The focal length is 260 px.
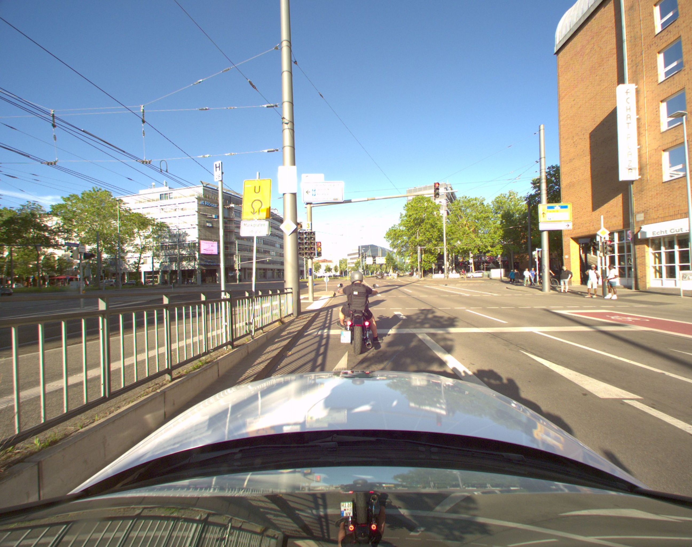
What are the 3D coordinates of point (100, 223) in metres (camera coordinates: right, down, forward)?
(-47.87, -9.19, 49.57)

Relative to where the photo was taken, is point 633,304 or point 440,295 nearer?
point 633,304

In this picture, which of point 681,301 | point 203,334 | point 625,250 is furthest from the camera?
point 625,250

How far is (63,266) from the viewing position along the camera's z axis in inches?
2794

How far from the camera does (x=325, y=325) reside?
7.55 m

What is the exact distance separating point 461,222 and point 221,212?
234 feet

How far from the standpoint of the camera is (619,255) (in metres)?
17.4

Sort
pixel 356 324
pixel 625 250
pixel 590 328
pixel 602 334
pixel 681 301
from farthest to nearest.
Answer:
pixel 625 250
pixel 681 301
pixel 590 328
pixel 602 334
pixel 356 324

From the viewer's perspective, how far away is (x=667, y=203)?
1429cm

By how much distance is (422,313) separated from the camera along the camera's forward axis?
9.74 m

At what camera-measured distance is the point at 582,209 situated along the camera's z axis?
64.7 ft

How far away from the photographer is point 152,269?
224 ft

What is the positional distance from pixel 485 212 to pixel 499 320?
64117 mm

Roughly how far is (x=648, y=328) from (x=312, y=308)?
34.2ft

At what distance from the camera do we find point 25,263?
214 ft

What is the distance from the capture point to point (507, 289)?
20985mm

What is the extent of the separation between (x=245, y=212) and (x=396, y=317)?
5.81 meters

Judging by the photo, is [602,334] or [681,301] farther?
[681,301]

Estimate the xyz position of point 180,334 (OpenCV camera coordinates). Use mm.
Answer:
(-1964, 708, 2984)

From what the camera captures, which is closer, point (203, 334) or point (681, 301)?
point (203, 334)

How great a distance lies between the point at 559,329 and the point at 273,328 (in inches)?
283

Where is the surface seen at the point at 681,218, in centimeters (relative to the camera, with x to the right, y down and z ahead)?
(1758, -283, 1379)

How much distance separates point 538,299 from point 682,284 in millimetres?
5941
